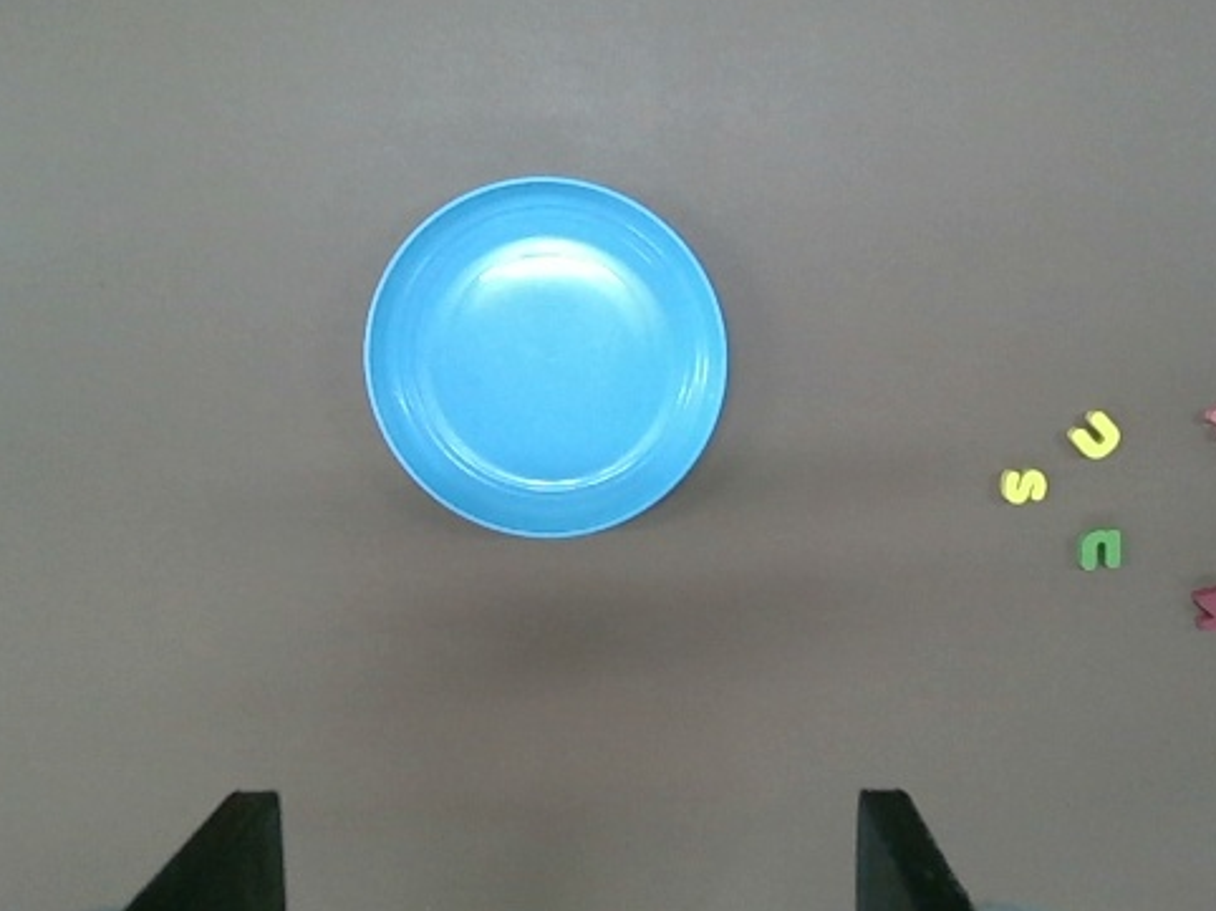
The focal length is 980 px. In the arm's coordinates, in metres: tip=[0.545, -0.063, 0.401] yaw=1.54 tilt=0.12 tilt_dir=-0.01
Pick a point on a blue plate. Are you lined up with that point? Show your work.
Blue plate: at (543, 321)
Where the gripper would land: (613, 406)
Error right in the picture ~ -0.039 m
Error up in the picture ~ 0.049 m
Picture right, in the arm's axes = (cos(yaw), sin(yaw)) = (cos(1.54), sin(1.54)) = (0.031, 1.000)
Picture up, in the arm's axes = (-sin(yaw), cos(yaw)) = (-1.000, 0.031)
Move = error right * picture right + error up * picture up = -0.039 * (0.031, 1.000) + 0.049 * (-1.000, 0.031) = (-0.050, -0.037) m
New position = tip + move = (0.545, -0.063) + (-0.050, -0.037) = (0.495, -0.100) m
Length of the move = sqrt((-0.050)**2 + (-0.037)**2) = 0.062 m
Lined up (within 0.02 m)? 0.062 >= 0.02, so no
